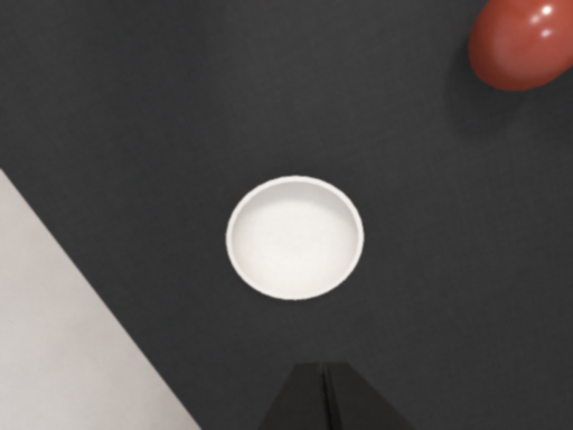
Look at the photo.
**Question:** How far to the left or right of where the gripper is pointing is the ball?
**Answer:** 0.111 m to the right.

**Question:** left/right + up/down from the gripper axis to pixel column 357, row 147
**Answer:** 0.044 m to the right, 0.031 m up.

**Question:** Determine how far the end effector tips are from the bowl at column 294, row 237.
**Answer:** 0.166 m.

